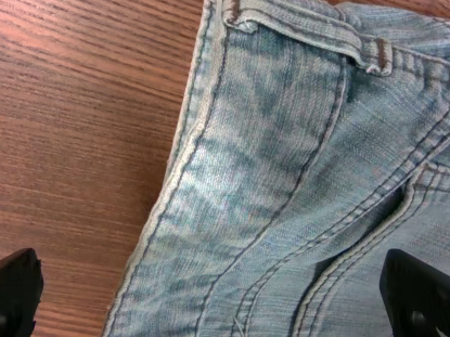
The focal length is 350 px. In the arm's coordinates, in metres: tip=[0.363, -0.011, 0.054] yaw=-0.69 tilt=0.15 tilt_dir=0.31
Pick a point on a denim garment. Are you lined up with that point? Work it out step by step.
Denim garment: pixel (367, 143)
Going straight down, the gripper lands at: (200, 169)
Error right in the picture ≈ 0.060 m
Error up in the picture ≈ 0.021 m
Picture right, in the arm's axes = (cos(yaw), sin(yaw)) = (cos(-0.69), sin(-0.69)) = (0.771, -0.637)
Picture up, in the arm's axes = (-sin(yaw), cos(yaw)) = (0.637, 0.771)
Move = error right × picture right + error up × picture up = 0.060 × (0.771, -0.637) + 0.021 × (0.637, 0.771) = (0.060, -0.022) m
Target = tip + move = (0.363, -0.011) + (0.060, -0.022) = (0.423, -0.033) m
Length of the move = √(0.060² + (-0.022)²) = 0.064 m
Lined up (within 0.02 m)? 0.064 ≥ 0.02, so no
